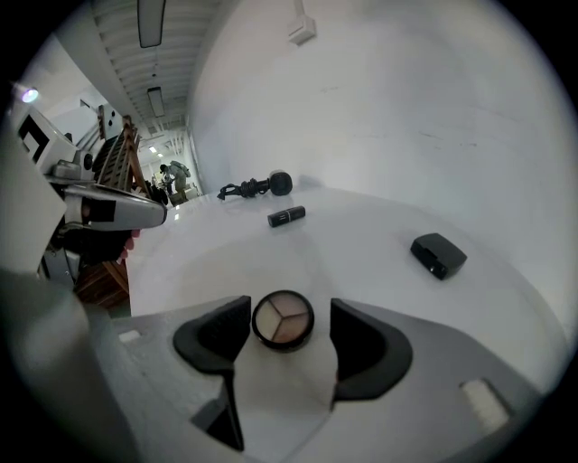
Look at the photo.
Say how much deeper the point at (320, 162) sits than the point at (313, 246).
The difference in camera distance, the point at (320, 162) minus the point at (313, 246), is 23.9 centimetres.
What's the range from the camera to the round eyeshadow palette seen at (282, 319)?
The camera is separated from the round eyeshadow palette seen at (282, 319) by 9.5 centimetres.
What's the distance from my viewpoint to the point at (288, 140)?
The point at (288, 140) is at a depth of 49.1 centimetres.
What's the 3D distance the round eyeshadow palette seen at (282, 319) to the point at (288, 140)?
The distance of the round eyeshadow palette seen at (282, 319) from the point at (288, 140) is about 58.8 centimetres.
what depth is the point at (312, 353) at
The scene depth at the point at (312, 353) is 8.5 centimetres.
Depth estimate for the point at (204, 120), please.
The camera sees the point at (204, 120) at a depth of 122.8 centimetres.
